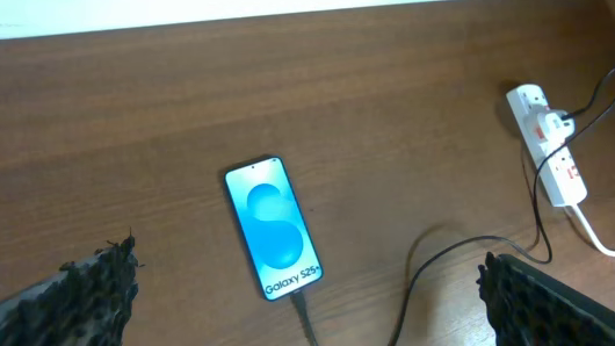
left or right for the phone left
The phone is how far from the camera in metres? around 0.446 m
